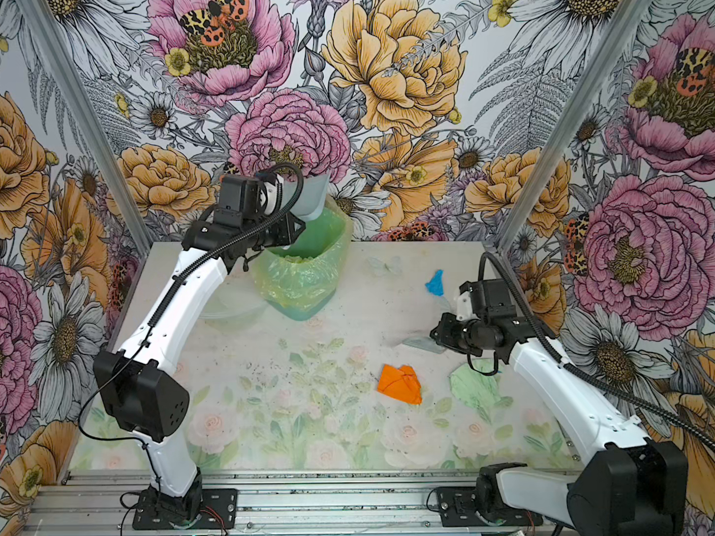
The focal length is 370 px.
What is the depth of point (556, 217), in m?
1.024
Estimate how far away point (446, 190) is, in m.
1.119
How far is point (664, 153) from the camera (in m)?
0.715
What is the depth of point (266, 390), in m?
0.917
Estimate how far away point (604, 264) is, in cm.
86.1
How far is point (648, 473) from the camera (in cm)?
44.3
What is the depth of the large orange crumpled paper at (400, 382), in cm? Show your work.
Endpoints: (379, 377), (422, 387)
Physical span ≈ 10.4 cm
Apparent span = √((422 - 379)² + (387 - 377)²) = 44 px
Distance from the camera = focal length × physical span / apparent span = 370 × 10.4 / 44 = 87.5 cm
